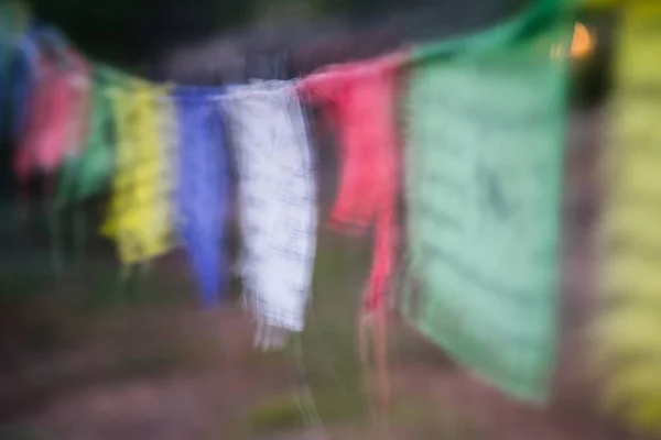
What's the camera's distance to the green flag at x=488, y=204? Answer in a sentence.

Judging by eye, the green flag at x=488, y=204 is 104 centimeters from the camera.

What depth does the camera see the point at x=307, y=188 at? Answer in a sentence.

The depth of the point at x=307, y=188 is 126 centimeters.

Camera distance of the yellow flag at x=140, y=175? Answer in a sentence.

The camera is separated from the yellow flag at x=140, y=175 by 154 centimeters.

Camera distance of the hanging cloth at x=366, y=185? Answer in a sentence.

The z-distance from the camera to the hanging cloth at x=366, y=185 is 119 centimeters.

